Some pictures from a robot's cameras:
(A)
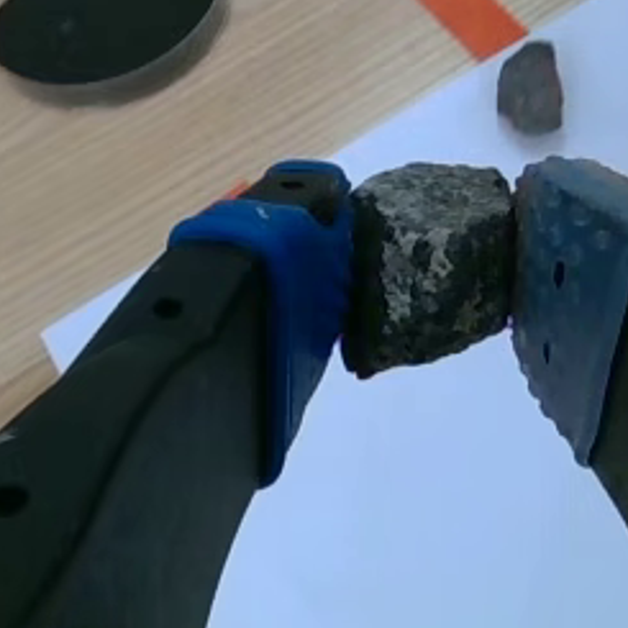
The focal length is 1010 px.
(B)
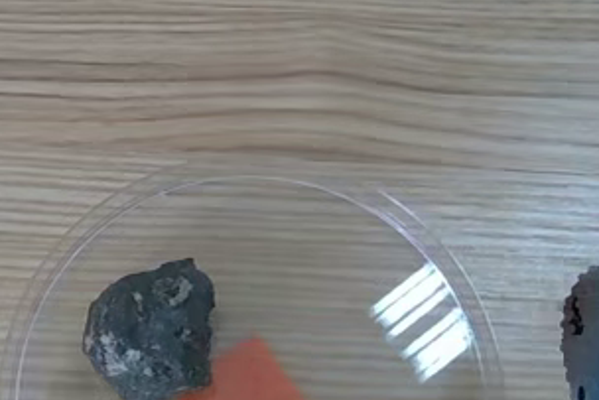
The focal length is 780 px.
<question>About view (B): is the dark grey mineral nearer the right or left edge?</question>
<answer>Left.</answer>
